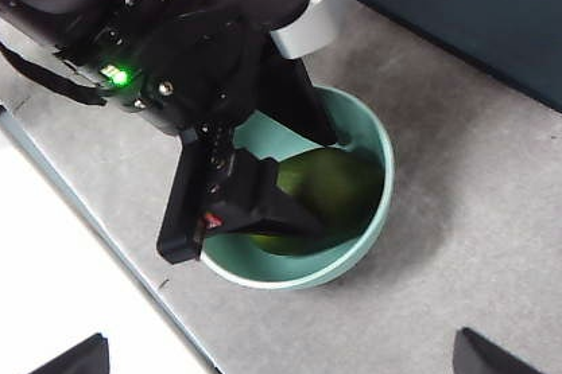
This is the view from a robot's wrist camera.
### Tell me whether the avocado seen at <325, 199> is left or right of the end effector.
right

